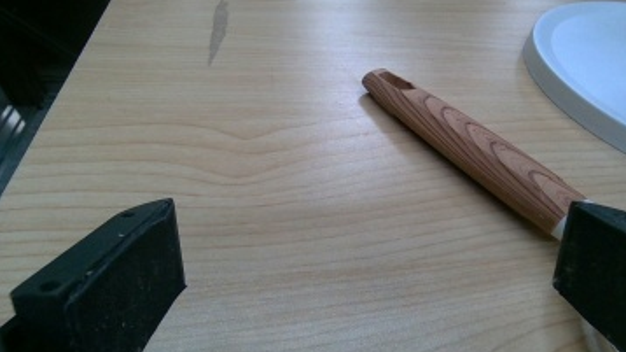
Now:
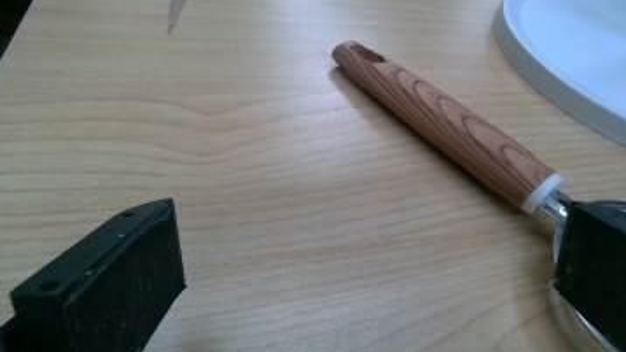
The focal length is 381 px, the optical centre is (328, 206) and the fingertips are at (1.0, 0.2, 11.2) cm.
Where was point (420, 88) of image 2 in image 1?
[448, 114]
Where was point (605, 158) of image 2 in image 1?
out of view
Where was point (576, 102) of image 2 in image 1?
[609, 127]
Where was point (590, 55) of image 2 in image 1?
[624, 80]
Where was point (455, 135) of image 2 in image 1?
[483, 160]
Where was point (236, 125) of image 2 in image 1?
[270, 148]
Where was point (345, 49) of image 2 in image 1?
[375, 77]
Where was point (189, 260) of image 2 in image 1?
[221, 275]
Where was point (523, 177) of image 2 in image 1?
[553, 203]
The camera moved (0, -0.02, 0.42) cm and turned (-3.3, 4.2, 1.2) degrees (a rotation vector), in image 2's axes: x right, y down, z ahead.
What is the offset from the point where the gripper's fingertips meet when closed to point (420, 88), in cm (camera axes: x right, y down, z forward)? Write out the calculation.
In image 1: (448, 114)
Lens distortion: small
With the camera's turn undone = (448, 114) rotated by (3.3, -4.2, -1.2) degrees = (417, 90)
Disparity in x = 417 - 420 = -3 px, too small to triangulate
Depth ~ 16.6 cm
Right of the camera = (x - centre x) * depth / focal length = (420 - 328) * 16.6 / 381 = 4.0 cm
Down from the camera = (y - centre y) * depth / focal length = (88 - 206) * 16.6 / 381 = -5.1 cm
From the fingertips = (right, down, depth) - fingertips = (4.0, -5.1, 16.6) - (1.0, 0.2, 11.2) = (3.0, -5.3, 5.4) cm
Is that point where the fingertips would close? no
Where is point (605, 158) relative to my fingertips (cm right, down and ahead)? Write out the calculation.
In image 1: out of view, so can't triangulate
Depth ~ 18.0 cm
Right of the camera = (x - centre x) * depth / focal length = (605 - 328) * 18.0 / 381 = 13.1 cm
Down from the camera = (y - centre y) * depth / focal length = (158 - 206) * 18.0 / 381 = -2.3 cm
From the fingertips = (right, down, depth) - fingertips = (13.1, -2.3, 18.0) - (1.0, 0.2, 11.2) = (12.1, -2.5, 6.8) cm
Is that point where the fingertips would close? no
